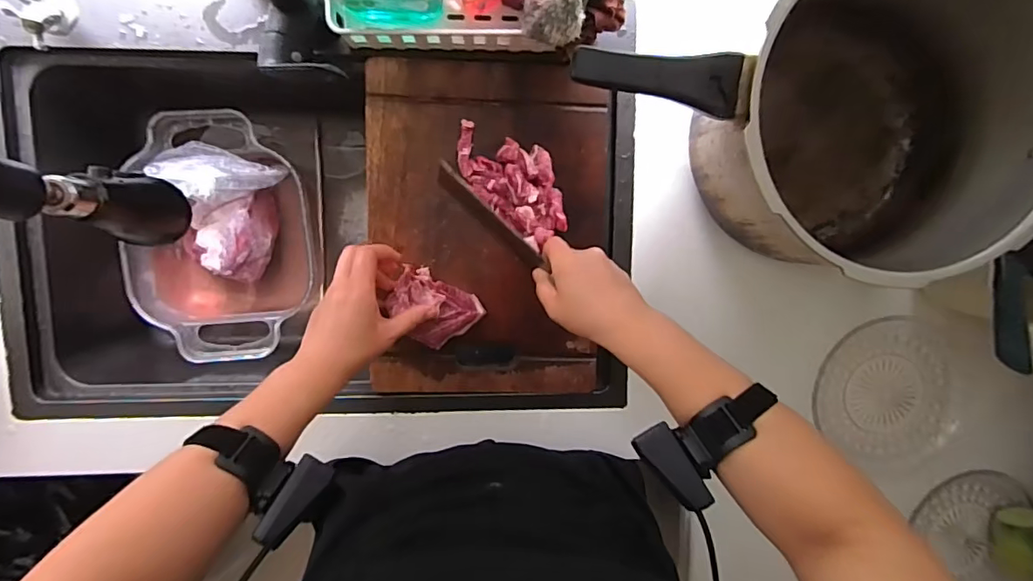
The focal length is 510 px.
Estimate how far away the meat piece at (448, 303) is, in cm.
56.3
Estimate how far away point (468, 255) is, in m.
0.565
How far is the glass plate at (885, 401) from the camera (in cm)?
63.2
